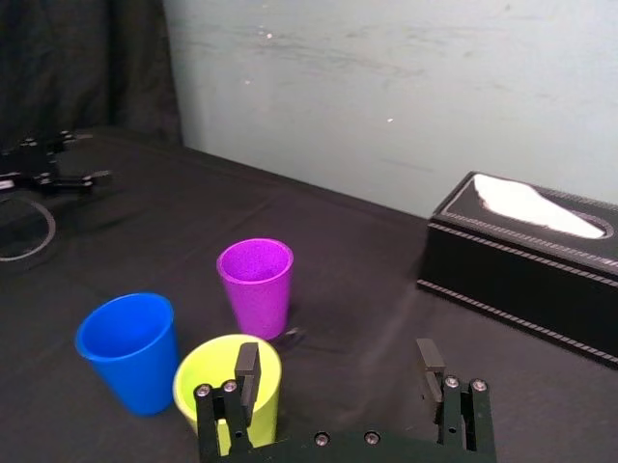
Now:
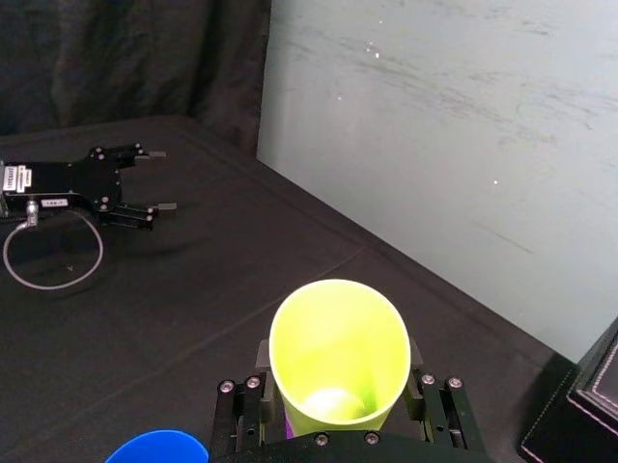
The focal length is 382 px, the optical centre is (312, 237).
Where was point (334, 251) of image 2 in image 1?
[259, 196]
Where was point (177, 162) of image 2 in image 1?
[107, 160]
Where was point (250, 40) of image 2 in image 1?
[153, 45]
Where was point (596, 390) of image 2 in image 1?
[444, 212]
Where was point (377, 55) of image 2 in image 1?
[269, 36]
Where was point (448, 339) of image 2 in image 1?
[360, 234]
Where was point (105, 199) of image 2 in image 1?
[45, 174]
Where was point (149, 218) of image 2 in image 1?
[87, 184]
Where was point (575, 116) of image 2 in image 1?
[432, 48]
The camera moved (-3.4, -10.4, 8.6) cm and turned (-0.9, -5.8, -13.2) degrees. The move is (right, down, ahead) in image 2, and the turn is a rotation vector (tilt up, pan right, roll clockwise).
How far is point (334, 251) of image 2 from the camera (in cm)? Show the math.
Same point in image 1: (259, 196)
Lens distortion: small
Corrected for the turn = (259, 196) rotated by (0.9, 5.8, 13.2) degrees = (309, 184)
Shift in y = 184 − 251 = -67 px
Pixels from centre = 184 − 237 = -53 px
Depth = (focal length × move down − pixels from centre × move ahead) ÷ shift = (382 × (-10.4) − (-53) × 8.6) ÷ (-67) = (-3972.8 − (-455.8)) ÷ (-67) = -3517 ÷ (-67) = 52.5 cm
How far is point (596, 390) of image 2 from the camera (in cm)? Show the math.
Same point in image 1: (444, 212)
Lens distortion: small
Corrected for the turn = (444, 212) rotated by (0.9, 5.8, 13.2) degrees = (492, 242)
Shift in y = 242 − 390 = -148 px
Pixels from centre = 242 − 237 = 5 px
Depth = (focal length × move down − pixels from centre × move ahead) ÷ shift = (382 × (-10.4) − 5 × 8.6) ÷ (-148) = (-3972.8 − 43) ÷ (-148) = -4015.8 ÷ (-148) = 27.1 cm
